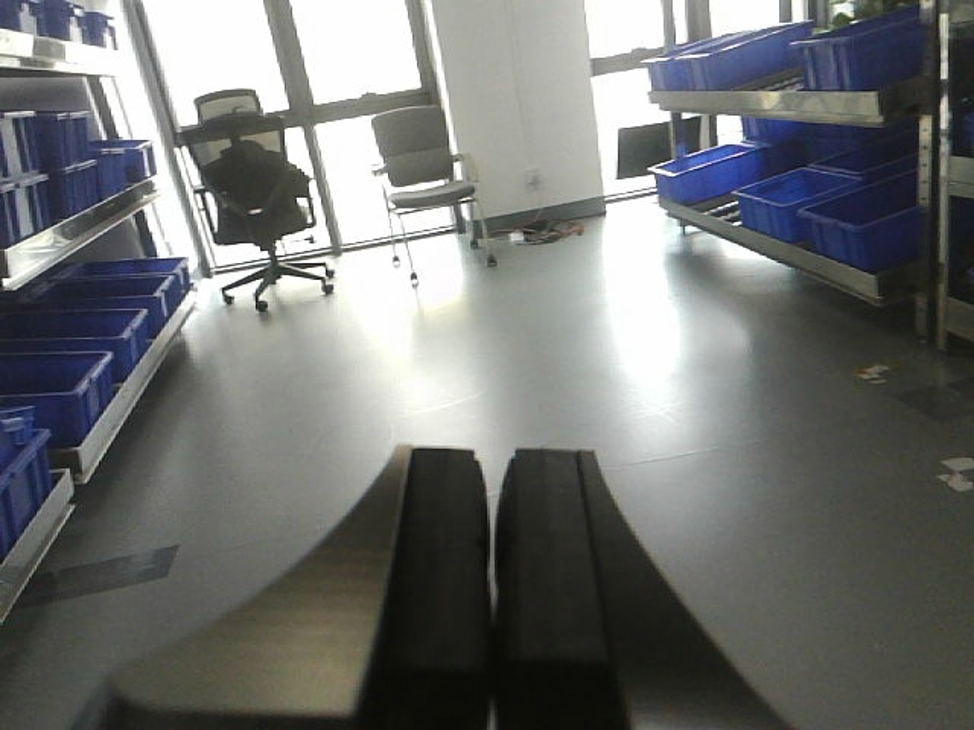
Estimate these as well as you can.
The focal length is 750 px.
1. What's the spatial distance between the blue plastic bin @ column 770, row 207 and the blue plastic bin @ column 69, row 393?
236.1 centimetres.
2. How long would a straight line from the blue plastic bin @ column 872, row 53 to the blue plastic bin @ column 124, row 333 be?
240.3 centimetres.
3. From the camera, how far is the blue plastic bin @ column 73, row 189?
231.5 centimetres.
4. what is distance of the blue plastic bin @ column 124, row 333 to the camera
246.1 centimetres.
